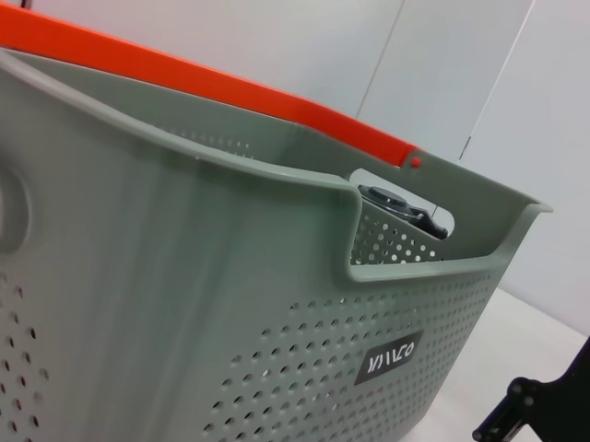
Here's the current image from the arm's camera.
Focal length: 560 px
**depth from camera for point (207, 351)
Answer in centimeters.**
18.6cm.

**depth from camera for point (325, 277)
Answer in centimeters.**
21.1cm.

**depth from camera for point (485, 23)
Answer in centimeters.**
79.8cm.

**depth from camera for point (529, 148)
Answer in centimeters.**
90.4cm.

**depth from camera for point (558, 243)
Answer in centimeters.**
88.5cm.

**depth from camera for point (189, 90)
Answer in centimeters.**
43.3cm.

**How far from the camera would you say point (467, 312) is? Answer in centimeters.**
36.6cm.

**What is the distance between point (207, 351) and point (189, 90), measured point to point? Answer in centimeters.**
29.0cm.

